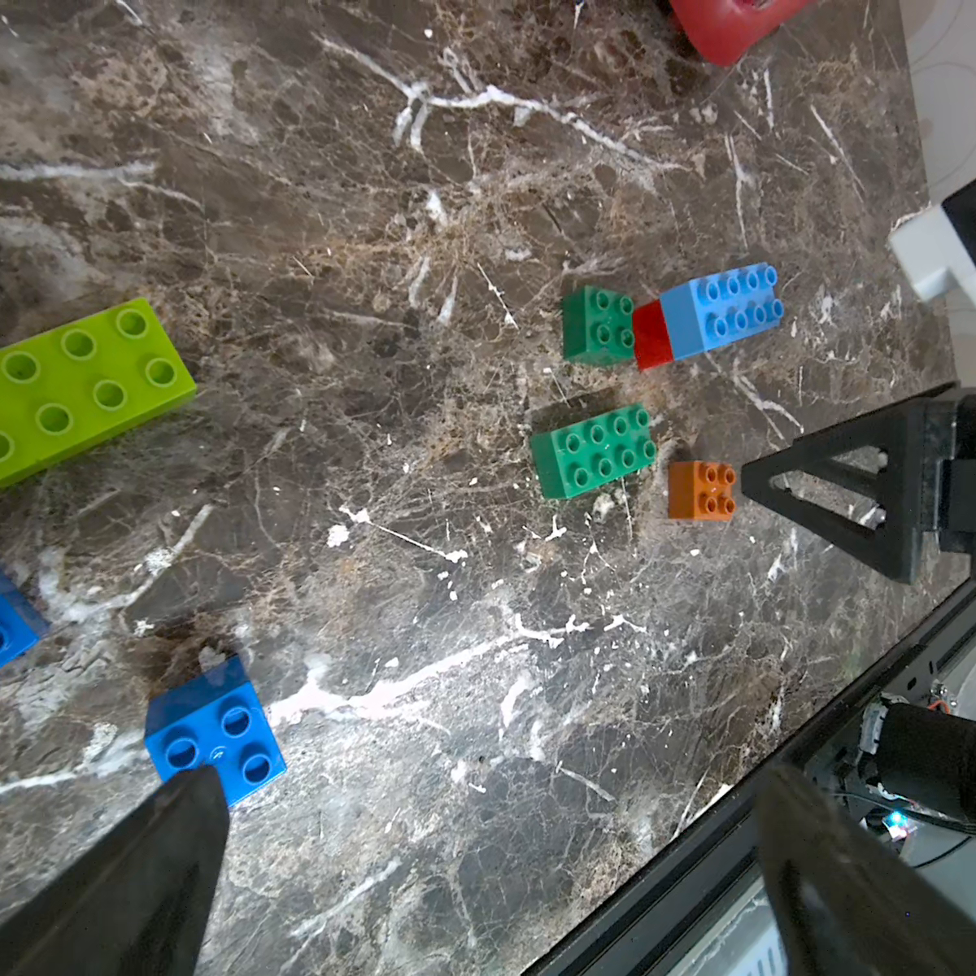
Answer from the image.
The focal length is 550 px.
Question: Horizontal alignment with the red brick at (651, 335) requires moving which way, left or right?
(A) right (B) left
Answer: A

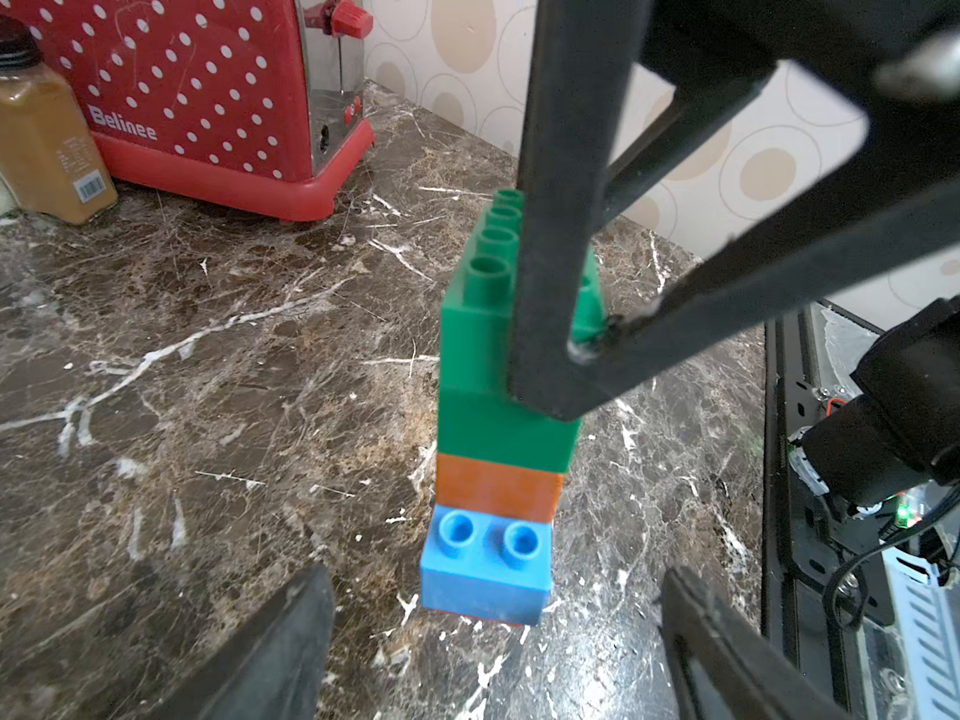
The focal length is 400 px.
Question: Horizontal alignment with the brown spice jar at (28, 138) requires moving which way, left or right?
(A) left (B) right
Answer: A

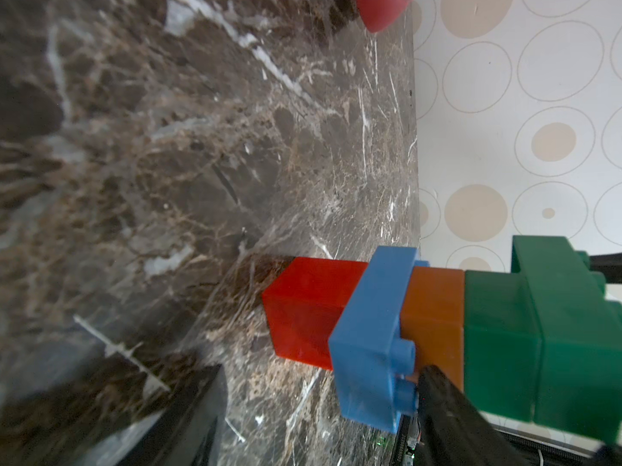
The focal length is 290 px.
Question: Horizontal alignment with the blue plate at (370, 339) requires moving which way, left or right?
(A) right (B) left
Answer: A

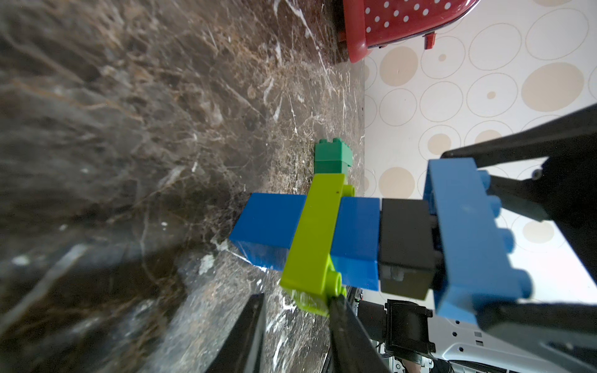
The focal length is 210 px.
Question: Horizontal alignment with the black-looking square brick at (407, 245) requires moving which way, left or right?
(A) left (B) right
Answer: B

